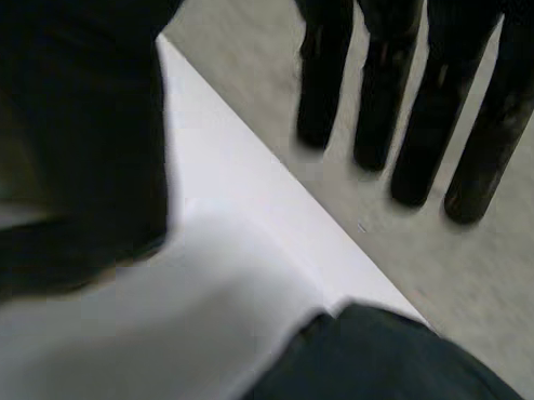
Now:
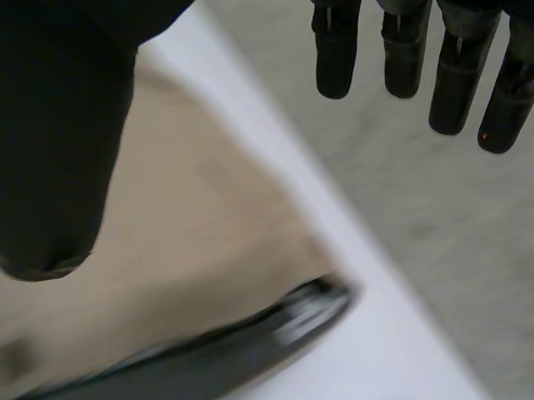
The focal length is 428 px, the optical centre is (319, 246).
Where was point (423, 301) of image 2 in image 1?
[304, 176]
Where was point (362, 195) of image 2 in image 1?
[208, 43]
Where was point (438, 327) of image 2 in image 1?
[326, 206]
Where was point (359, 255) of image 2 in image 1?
[209, 112]
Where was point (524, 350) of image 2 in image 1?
[430, 215]
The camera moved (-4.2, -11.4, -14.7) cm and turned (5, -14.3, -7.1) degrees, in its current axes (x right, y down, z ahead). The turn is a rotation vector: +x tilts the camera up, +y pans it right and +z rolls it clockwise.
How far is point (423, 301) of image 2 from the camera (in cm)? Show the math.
Same point in image 1: (304, 176)
Lens distortion: small
Without the rotation = (304, 176) rotated by (-5, 14.3, 7.1) degrees = (418, 218)
Shift in y = 218 - 301 = -83 px
Pixels from centre = 218 - 246 = -28 px
Depth = (focal length * move down - pixels from centre * move ahead) / shift = (428 * (-11.4) - (-28) * (-14.7)) / (-83) = (-4879.2 - 411.6) / (-83) = -5290.8 / (-83) = 63.7 cm
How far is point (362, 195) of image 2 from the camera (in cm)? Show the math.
Same point in image 1: (208, 43)
Lens distortion: small
Without the rotation = (208, 43) rotated by (-5, 14.3, 7.1) degrees = (341, 87)
Shift in y = 87 - 195 = -108 px
Pixels from centre = 87 - 246 = -159 px
Depth = (focal length * move down - pixels from centre * move ahead) / shift = (428 * (-11.4) - (-159) * (-14.7)) / (-108) = (-4879.2 - 2337.3) / (-108) = -7216.5 / (-108) = 66.8 cm
